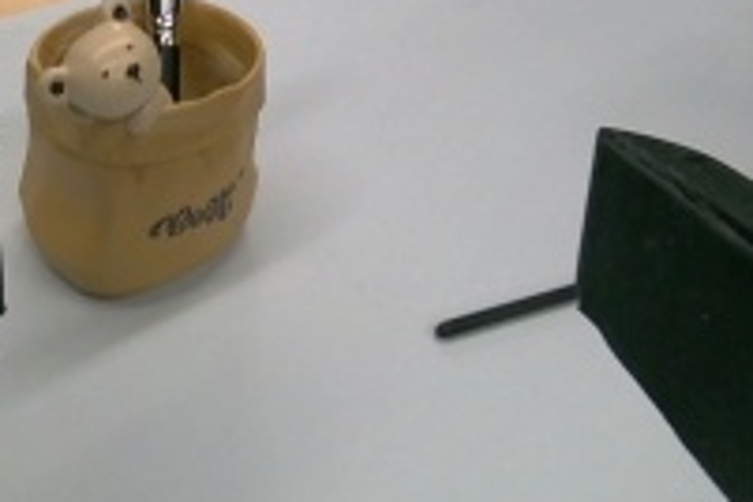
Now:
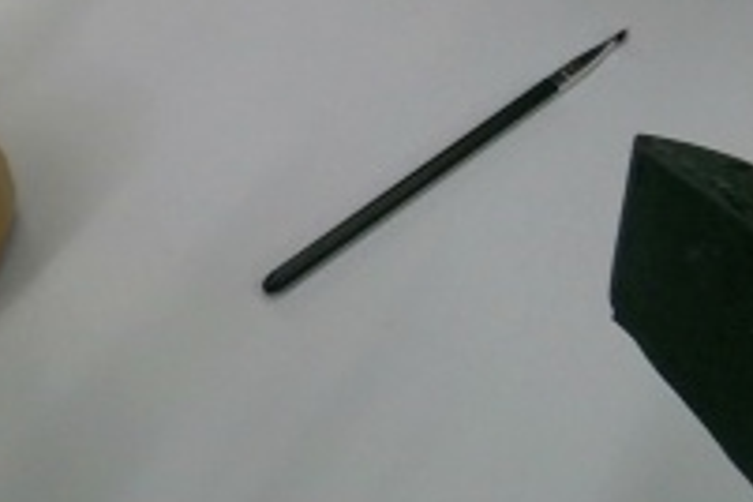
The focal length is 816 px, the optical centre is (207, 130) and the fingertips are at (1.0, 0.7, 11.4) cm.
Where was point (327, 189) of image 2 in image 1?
[500, 277]
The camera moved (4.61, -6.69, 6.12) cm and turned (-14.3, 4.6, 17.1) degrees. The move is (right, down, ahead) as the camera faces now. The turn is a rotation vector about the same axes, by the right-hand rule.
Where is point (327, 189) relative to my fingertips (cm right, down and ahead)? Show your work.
Same point in image 1: (500, 277)
Lens distortion: small
Without the rotation = (500, 277) rotated by (14.3, -4.6, -17.1) degrees = (428, -7)
Disparity in y = -7 - 189 = -196 px
Pixels from centre = -7 - 130 = -137 px
Depth = (focal length * move down - pixels from centre * move ahead) / disparity = (816 * (-6.69) - (-137) * 6.12) / (-196) = (-5459.04 - (-838.44)) / (-196) = -4620.6 / (-196) = 23.6 cm
Right of the camera = (x - centre x) * depth / focal length = (327 - 207) * 23.6 / 816 = 3.5 cm
Down from the camera = (y - centre y) * depth / focal length = (189 - 130) * 23.6 / 816 = 1.7 cm
From the fingertips = (right, down, depth) - fingertips = (3.5, 1.7, 23.6) - (1.0, 0.7, 11.4) = (2.5, 1.0, 12.2) cm
Between the fingers? no
